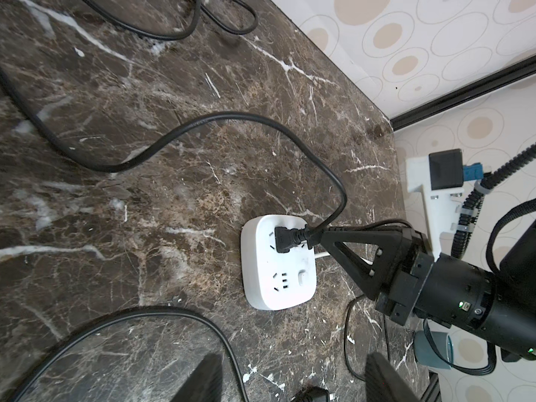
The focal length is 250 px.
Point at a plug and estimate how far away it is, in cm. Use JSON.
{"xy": [313, 398], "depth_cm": 30.3}
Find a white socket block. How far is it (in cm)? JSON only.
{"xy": [278, 275], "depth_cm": 27.1}
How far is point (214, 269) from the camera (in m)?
0.248
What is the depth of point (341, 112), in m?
0.521
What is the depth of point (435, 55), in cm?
59.1
